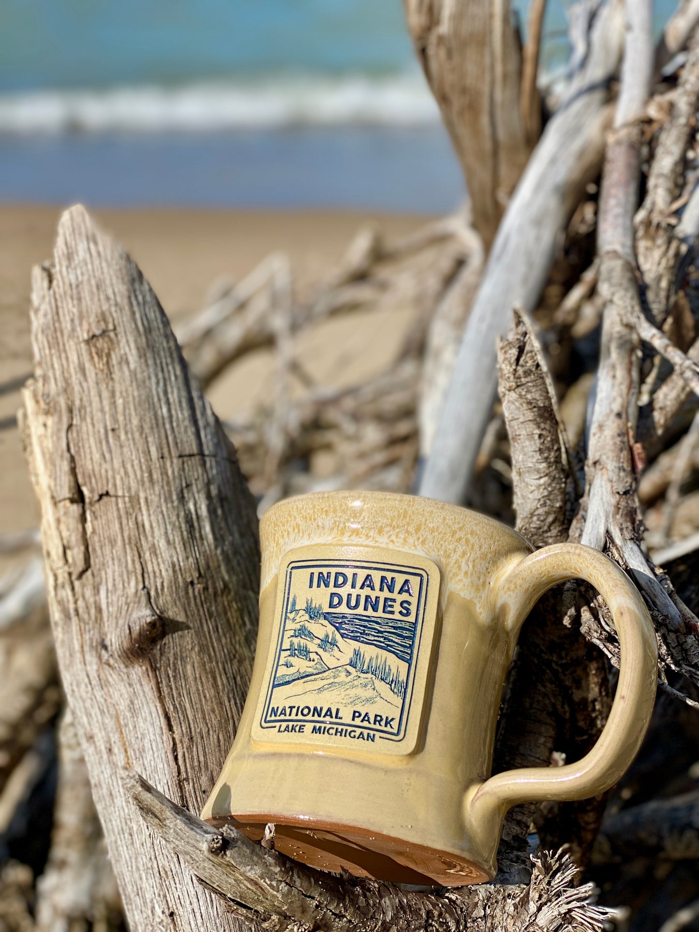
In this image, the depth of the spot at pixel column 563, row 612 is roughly 18.3 in.
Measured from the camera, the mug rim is 17.5 in away.
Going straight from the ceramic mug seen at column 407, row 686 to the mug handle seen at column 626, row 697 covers 2.7 in.
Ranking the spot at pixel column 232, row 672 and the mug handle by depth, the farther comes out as the spot at pixel column 232, row 672.
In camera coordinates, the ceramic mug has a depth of 16.6 in.
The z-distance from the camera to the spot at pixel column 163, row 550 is 20.0 in.
